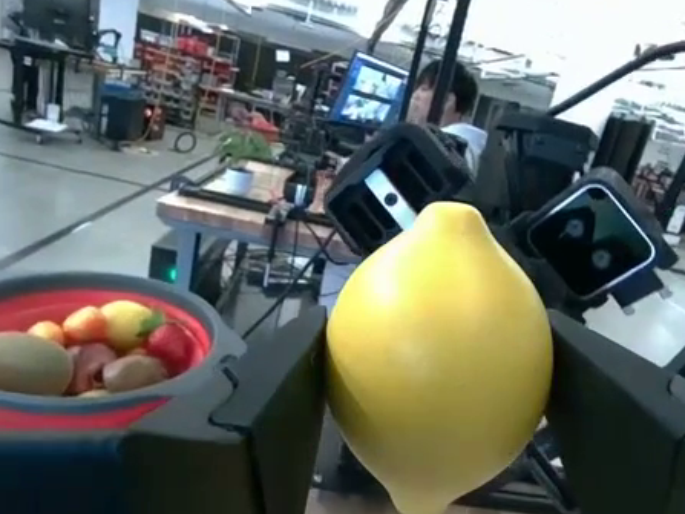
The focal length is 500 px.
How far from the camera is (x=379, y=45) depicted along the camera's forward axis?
16.837ft

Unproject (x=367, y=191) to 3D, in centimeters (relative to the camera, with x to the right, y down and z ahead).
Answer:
(1.2, -3.0, 22.8)

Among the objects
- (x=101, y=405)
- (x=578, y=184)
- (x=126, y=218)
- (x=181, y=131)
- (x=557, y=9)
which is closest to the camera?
(x=578, y=184)

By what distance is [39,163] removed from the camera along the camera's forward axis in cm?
482.4

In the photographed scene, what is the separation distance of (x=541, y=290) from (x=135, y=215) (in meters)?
4.274

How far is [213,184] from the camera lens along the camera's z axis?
1.920 m

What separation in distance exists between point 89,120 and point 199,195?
4.914 m

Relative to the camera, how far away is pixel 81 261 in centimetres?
316.0

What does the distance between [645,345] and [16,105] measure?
6.527 m

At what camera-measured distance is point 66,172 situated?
4774 millimetres

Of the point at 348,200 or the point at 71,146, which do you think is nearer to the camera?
the point at 348,200

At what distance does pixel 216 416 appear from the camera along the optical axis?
6.5 centimetres

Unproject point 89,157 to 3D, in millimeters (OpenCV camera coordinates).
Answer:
(-2584, -1026, 5346)

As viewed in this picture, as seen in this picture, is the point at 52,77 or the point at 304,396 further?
the point at 52,77

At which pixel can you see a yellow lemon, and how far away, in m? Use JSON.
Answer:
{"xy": [440, 356], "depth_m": 0.079}

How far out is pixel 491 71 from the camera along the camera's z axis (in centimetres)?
488.9

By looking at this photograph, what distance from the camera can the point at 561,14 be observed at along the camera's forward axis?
451.0 centimetres

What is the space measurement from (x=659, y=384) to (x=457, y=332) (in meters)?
0.030
